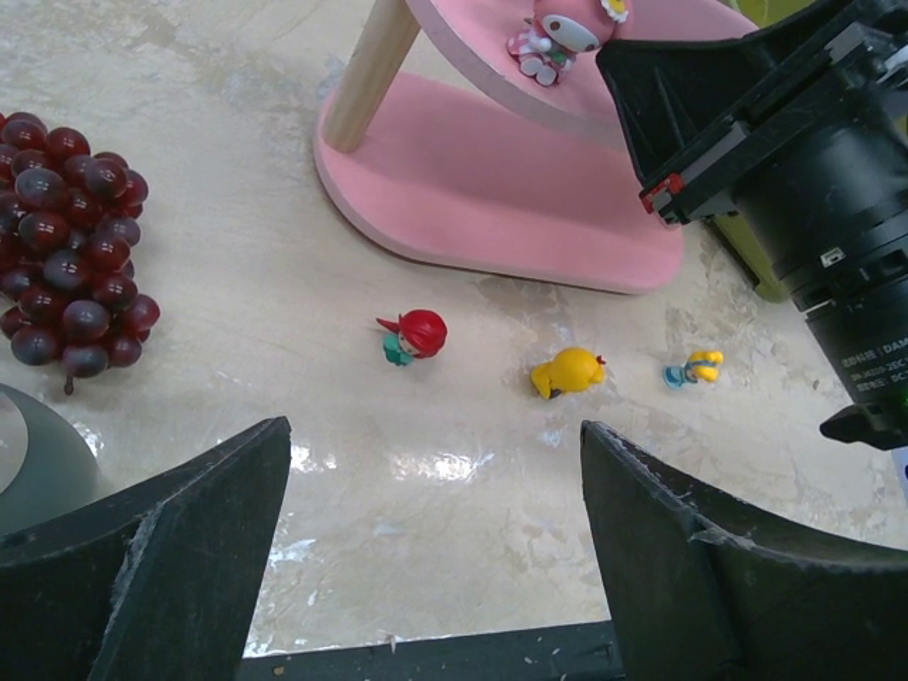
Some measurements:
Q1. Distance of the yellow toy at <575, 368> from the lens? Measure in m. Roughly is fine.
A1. 0.43 metres

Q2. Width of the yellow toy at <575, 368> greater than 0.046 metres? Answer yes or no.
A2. no

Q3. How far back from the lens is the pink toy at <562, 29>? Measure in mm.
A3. 257 millimetres

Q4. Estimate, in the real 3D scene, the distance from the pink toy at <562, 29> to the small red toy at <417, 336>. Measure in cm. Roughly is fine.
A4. 20 centimetres

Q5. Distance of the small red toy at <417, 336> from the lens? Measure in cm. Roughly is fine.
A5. 38 centimetres

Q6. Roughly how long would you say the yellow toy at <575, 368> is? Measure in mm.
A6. 59 millimetres

